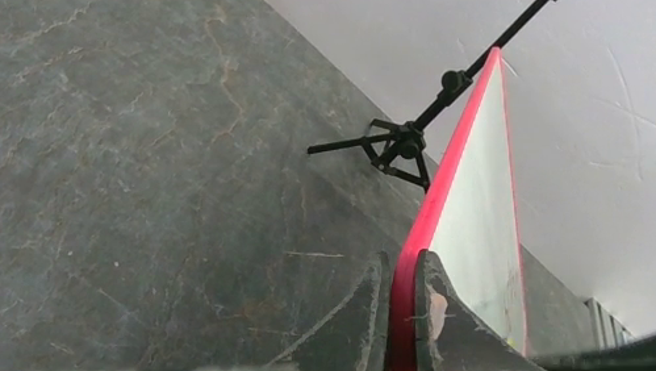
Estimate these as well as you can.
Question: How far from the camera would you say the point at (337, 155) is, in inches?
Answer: 24.9 inches.

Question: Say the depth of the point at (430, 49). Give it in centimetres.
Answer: Roughly 79.9 centimetres from the viewpoint.

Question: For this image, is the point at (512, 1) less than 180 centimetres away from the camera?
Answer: yes

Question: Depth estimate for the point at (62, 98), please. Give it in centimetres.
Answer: 43.0 centimetres.

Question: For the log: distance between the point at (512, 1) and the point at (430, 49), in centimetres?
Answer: About 12.9 centimetres, straight-line.

